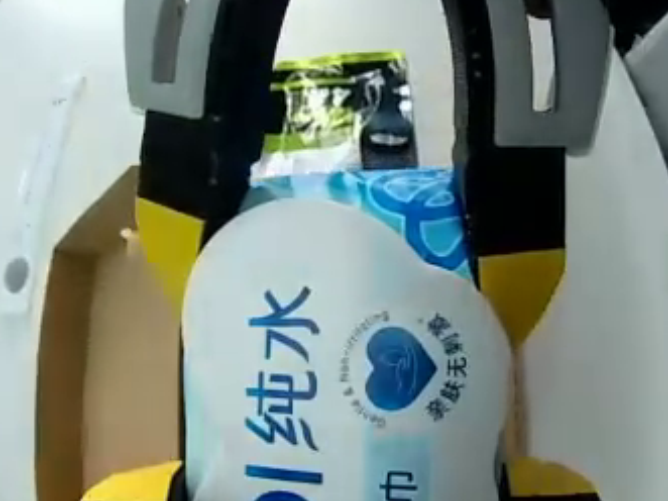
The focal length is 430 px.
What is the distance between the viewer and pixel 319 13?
1.229ft

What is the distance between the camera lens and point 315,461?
0.262 ft

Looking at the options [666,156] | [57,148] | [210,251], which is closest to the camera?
[210,251]

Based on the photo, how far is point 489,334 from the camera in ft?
0.275

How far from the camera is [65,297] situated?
0.916 ft

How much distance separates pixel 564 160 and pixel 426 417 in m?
0.059

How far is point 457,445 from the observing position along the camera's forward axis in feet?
0.252

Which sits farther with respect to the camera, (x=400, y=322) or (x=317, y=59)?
(x=317, y=59)

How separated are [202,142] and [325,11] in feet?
1.165

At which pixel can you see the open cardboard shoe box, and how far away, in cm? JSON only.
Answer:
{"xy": [97, 356], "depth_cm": 28.0}

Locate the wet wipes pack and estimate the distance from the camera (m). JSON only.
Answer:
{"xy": [340, 447], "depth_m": 0.080}

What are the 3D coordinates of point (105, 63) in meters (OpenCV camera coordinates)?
(-0.263, -0.222, 0.415)

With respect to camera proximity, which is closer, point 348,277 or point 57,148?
point 348,277

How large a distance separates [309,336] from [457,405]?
3.4 centimetres

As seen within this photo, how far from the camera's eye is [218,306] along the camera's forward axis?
95 millimetres

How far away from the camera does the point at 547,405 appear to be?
236mm

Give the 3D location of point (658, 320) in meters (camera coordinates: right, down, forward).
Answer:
(0.231, 0.045, 0.237)

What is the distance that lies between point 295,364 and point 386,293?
0.079ft

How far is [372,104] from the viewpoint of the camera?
0.323 meters
